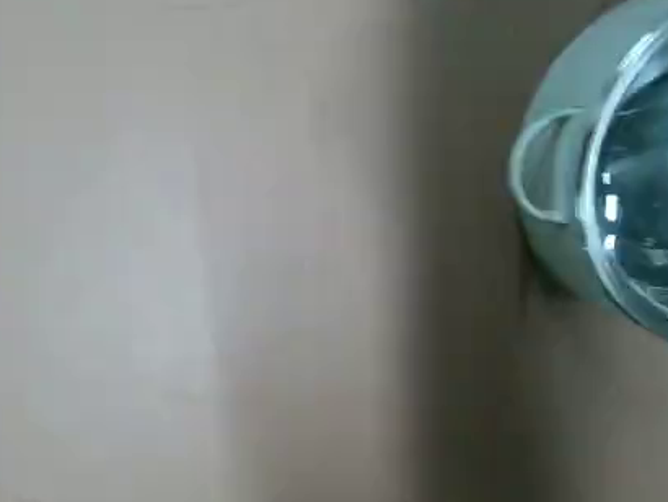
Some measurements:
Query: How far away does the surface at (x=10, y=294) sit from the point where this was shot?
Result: approximately 54.1 cm
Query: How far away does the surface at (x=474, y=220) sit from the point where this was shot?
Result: approximately 55.0 cm
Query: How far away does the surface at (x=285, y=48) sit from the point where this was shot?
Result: approximately 51.5 cm
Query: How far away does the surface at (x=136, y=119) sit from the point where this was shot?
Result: approximately 51.9 cm
